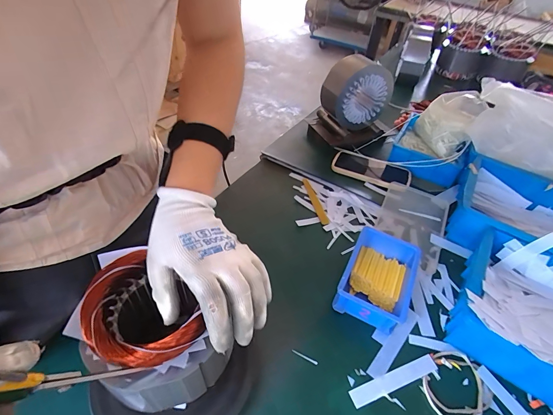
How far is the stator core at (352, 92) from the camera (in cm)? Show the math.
Endpoints: (381, 64), (338, 123)
True span ≈ 17.1 cm
Span in the image = √((381 - 338)² + (123 - 64)²) = 73 px
Focal length ≈ 310 px
Distance = focal length · true span / span in the image = 310 · 17.1 / 73 = 72.6 cm
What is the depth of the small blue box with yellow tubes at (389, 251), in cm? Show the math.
Endpoints: (399, 239), (364, 322)
True span ≈ 14.1 cm
Span in the image = √((399 - 364)² + (322 - 239)²) = 90 px
Distance = focal length · true span / span in the image = 310 · 14.1 / 90 = 48.6 cm
